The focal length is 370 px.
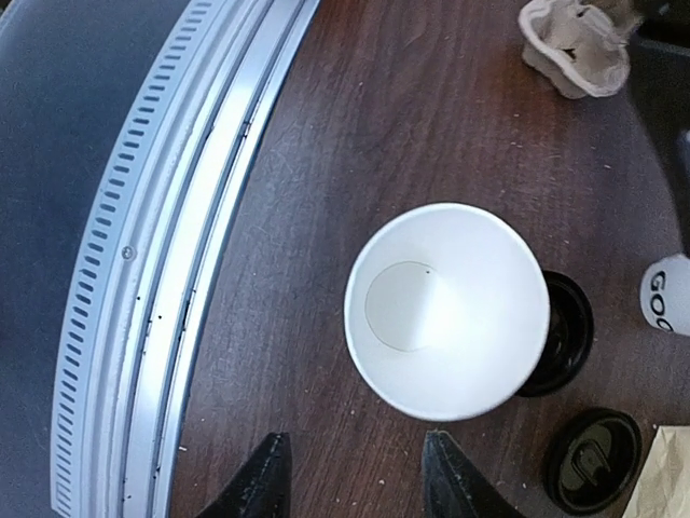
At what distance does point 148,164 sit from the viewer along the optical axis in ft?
0.838

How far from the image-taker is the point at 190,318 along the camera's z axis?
245mm

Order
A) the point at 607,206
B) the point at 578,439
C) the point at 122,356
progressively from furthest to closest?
1. the point at 607,206
2. the point at 122,356
3. the point at 578,439

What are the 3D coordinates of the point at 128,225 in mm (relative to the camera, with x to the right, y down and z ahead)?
(-173, -24, 250)

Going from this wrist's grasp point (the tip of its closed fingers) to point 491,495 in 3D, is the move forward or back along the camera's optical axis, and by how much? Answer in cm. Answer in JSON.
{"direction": "back", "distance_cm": 3.3}

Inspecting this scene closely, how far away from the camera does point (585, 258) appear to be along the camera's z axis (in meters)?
0.255

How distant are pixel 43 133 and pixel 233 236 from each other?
24.4cm

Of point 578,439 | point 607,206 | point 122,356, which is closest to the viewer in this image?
point 578,439

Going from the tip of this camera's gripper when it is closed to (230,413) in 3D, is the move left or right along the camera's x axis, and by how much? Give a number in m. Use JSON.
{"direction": "left", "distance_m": 0.088}

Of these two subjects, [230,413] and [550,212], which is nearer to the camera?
[230,413]

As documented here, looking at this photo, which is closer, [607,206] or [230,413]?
[230,413]

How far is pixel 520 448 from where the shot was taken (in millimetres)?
237

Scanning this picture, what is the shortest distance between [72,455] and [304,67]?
0.393 m

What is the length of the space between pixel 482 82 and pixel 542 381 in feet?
0.789

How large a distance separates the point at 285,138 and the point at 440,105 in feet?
0.406

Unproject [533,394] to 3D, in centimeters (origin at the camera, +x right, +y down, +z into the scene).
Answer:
(12.8, 9.7, 22.2)

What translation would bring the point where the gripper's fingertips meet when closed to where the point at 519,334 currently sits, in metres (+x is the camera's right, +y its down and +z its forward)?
(0.070, -0.021, 0.050)

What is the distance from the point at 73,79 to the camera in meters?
0.264

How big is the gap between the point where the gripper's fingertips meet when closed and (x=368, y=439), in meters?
0.164

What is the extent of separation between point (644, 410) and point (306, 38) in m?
0.450

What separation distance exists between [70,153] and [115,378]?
7.94 inches

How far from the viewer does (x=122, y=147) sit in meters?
0.257

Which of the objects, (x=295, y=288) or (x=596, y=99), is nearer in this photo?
(x=295, y=288)

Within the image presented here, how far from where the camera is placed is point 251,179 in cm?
25.7

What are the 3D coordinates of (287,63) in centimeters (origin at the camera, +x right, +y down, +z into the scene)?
(-5.2, -15.8, 26.9)

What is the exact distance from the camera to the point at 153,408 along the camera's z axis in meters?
0.236

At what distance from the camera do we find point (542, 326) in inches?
5.45
